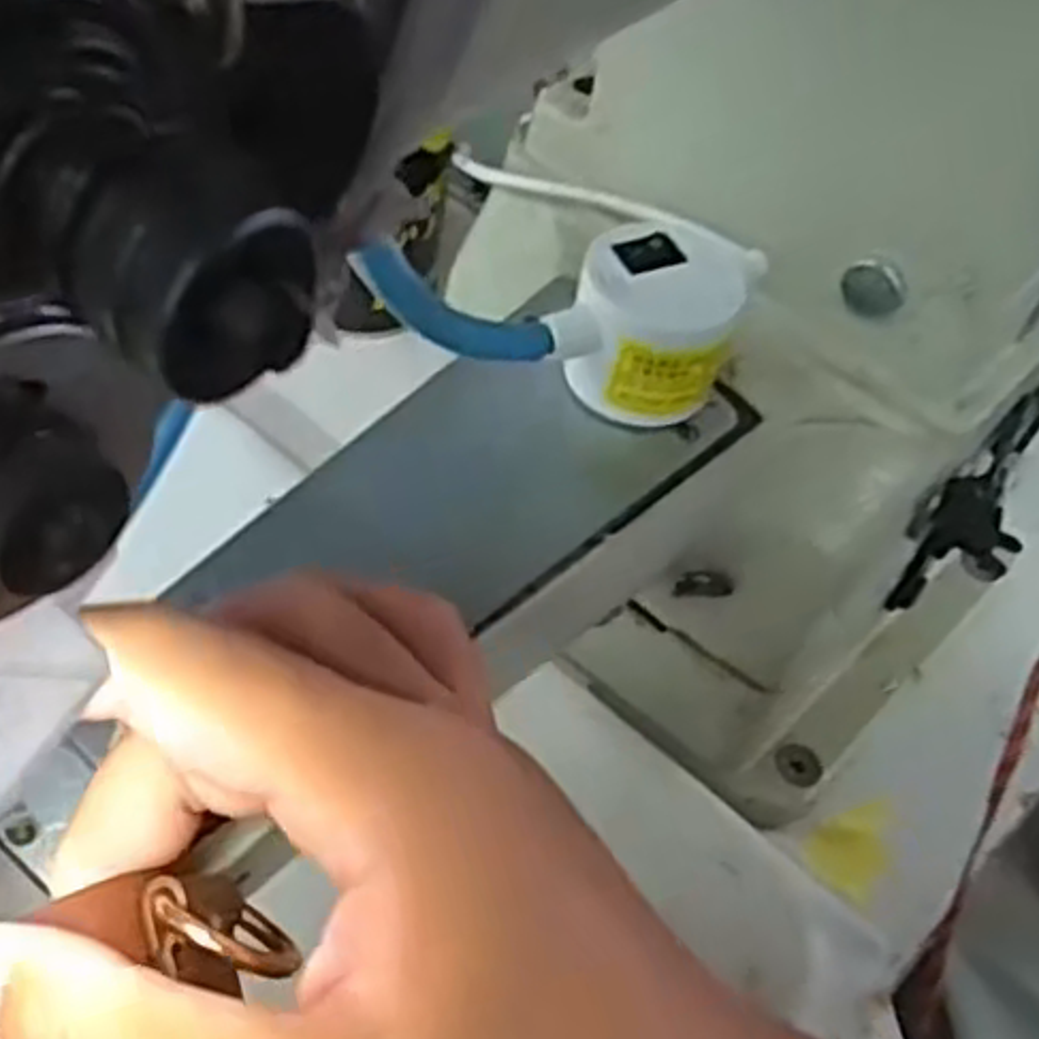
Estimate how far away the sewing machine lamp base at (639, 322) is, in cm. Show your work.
Endpoints: (693, 224), (599, 417)
Actual size ~ 4.9 cm
Size in pixels = sqrt((693 - 599)**2 + (417 - 224)**2) = 215 px
Focal length ~ 1290 px
Depth = focal length * actual size / size in pixels = 1290 * 4.9 / 215 = 29.4 cm
